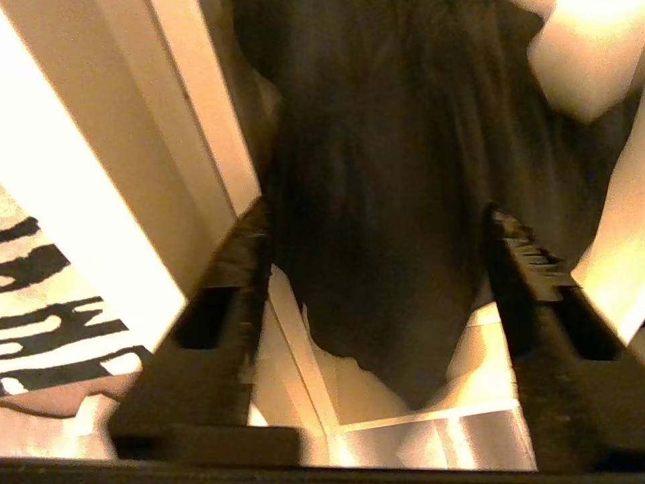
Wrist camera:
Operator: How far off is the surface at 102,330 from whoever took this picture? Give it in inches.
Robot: 30.0
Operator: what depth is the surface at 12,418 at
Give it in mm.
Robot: 893
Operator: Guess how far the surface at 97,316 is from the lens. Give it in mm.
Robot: 739
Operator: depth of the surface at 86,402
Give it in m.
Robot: 0.884
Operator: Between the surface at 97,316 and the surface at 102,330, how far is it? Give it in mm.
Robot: 36
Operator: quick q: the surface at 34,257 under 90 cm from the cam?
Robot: yes
